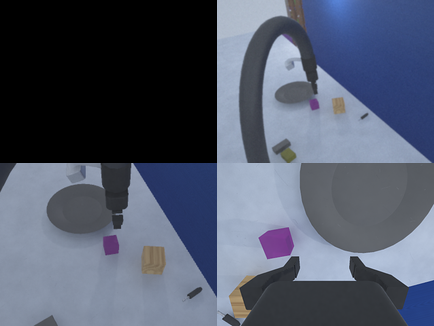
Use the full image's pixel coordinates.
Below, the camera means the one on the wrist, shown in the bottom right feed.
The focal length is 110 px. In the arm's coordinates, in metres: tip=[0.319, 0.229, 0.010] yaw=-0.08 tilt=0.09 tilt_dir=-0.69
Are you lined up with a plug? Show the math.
Plug: pixel (229, 319)
Spot straight below the gripper: (322, 246)
Gap right in the image ≈ -0.186 m
Gap up in the image ≈ -0.146 m
Image right, in the arm's axes = (cos(yaw), sin(yaw)) = (cos(-0.08), sin(-0.08)) = (0.997, -0.080)
Image up, in the arm's axes = (-sin(yaw), cos(yaw)) = (0.080, 0.997)
Move = gap right × image right + gap up × image up = -0.186 × (0.997, -0.080) + (-0.146) × (0.080, 0.997) = (-0.197, -0.131) m
New position = tip + move = (0.319, 0.229) + (-0.197, -0.131) = (0.122, 0.098) m
Length of the move = √((-0.197)² + (-0.131)²) = 0.237 m
Lined up (within 0.02 m)? 0.237 ≥ 0.02, so no
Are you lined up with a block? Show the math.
Block: pixel (277, 243)
Spot straight below the gripper: (322, 246)
Gap right in the image ≈ -0.060 m
Gap up in the image ≈ 0.021 m
Image right, in the arm's axes = (cos(yaw), sin(yaw)) = (cos(-0.08), sin(-0.08)) = (0.997, -0.080)
Image up, in the arm's axes = (-sin(yaw), cos(yaw)) = (0.080, 0.997)
Move = gap right × image right + gap up × image up = -0.060 × (0.997, -0.080) + 0.021 × (0.080, 0.997) = (-0.058, 0.026) m
New position = tip + move = (0.319, 0.229) + (-0.058, 0.026) = (0.261, 0.255) m
Length of the move = √((-0.058)² + 0.026²) = 0.064 m
Lined up (within 0.02 m)? 0.064 ≥ 0.02, so no
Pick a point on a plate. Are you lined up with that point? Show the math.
Plate: pixel (366, 202)
Spot straight below the gripper: (322, 246)
Gap right in the image ≈ 0.063 m
Gap up in the image ≈ 0.069 m
Image right, in the arm's axes = (cos(yaw), sin(yaw)) = (cos(-0.08), sin(-0.08)) = (0.997, -0.080)
Image up, in the arm's axes = (-sin(yaw), cos(yaw)) = (0.080, 0.997)
Move = gap right × image right + gap up × image up = 0.063 × (0.997, -0.080) + 0.069 × (0.080, 0.997) = (0.068, 0.064) m
New position = tip + move = (0.319, 0.229) + (0.068, 0.064) = (0.387, 0.293) m
Length of the move = √(0.068² + 0.064²) = 0.093 m
Lined up (within 0.02 m)? 0.093 ≥ 0.02, so no
